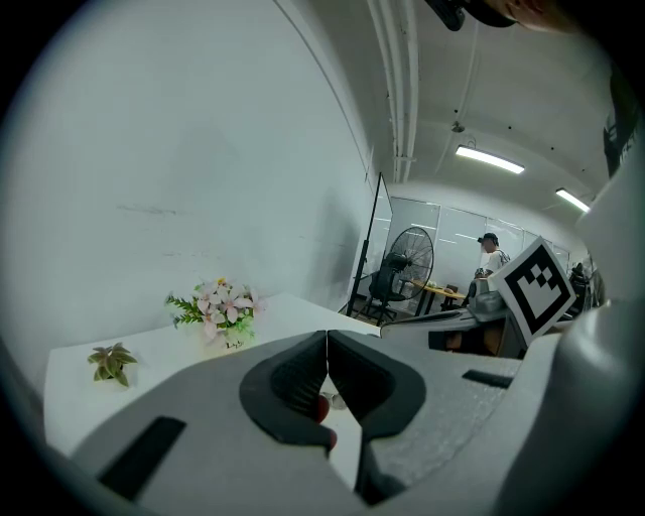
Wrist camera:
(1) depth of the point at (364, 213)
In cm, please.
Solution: Estimated at 240.4 cm.
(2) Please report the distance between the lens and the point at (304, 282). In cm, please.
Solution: It's roughly 109.7 cm from the lens.
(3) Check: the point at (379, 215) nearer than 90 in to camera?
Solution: Yep.
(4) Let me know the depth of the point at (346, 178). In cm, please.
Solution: Estimated at 137.7 cm.
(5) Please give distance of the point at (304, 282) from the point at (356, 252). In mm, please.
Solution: Somewhere around 1583 mm.
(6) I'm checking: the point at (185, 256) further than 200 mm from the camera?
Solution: Yep.
